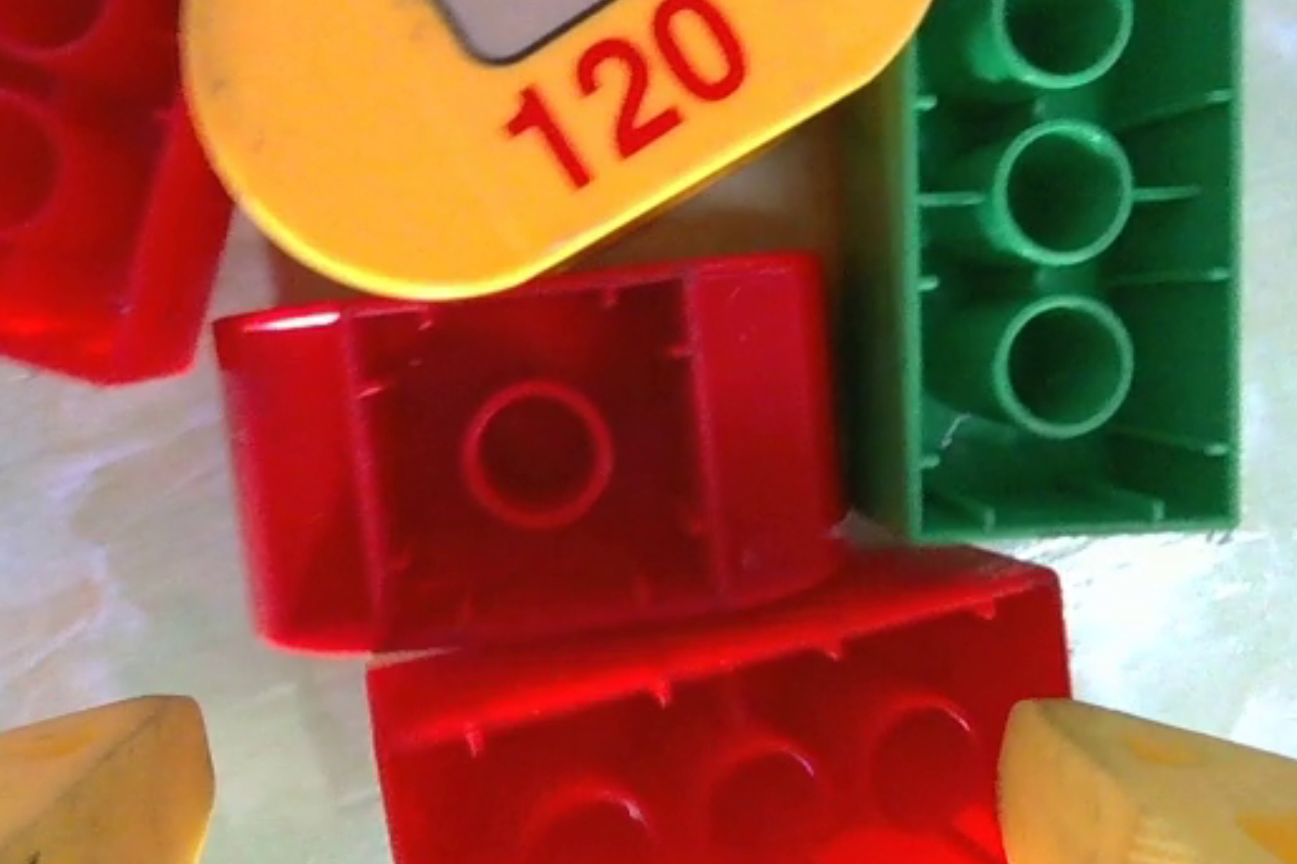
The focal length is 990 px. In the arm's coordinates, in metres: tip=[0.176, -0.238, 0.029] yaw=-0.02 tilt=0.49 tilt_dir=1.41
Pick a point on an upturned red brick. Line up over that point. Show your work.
Upturned red brick: pixel (716, 782)
Going straight down, the gripper lands at: (600, 686)
Error right in the image ~ 0.010 m
Error up in the image ~ -0.006 m
Image right, in the arm's axes = (cos(yaw), sin(yaw)) = (cos(-0.02), sin(-0.02)) = (1.000, -0.020)
Image up, in the arm's axes = (-sin(yaw), cos(yaw)) = (0.020, 1.000)
Move = error right * image right + error up * image up = 0.010 * (1.000, -0.020) + (-0.006) * (0.020, 1.000) = (0.010, -0.006) m
Target = tip + move = (0.176, -0.238) + (0.010, -0.006) = (0.186, -0.244) m
Distance to move = sqrt(0.010**2 + (-0.006)**2) = 0.012 m
Lined up before moving (within 0.02 m)? 0.012 < 0.02, so yes
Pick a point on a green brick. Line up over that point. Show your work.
Green brick: pixel (1069, 202)
Going straight down, the gripper lands at: (600, 686)
Error right in the image ~ 0.045 m
Error up in the image ~ 0.047 m
Image right, in the arm's axes = (cos(yaw), sin(yaw)) = (cos(-0.02), sin(-0.02)) = (1.000, -0.020)
Image up, in the arm's axes = (-sin(yaw), cos(yaw)) = (0.020, 1.000)
Move = error right * image right + error up * image up = 0.045 * (1.000, -0.020) + 0.047 * (0.020, 1.000) = (0.046, 0.046) m
Target = tip + move = (0.176, -0.238) + (0.046, 0.046) = (0.222, -0.192) m
Distance to move = sqrt(0.046**2 + 0.046**2) = 0.065 m
Lined up before moving (within 0.02 m)? 0.065 >= 0.02, so no
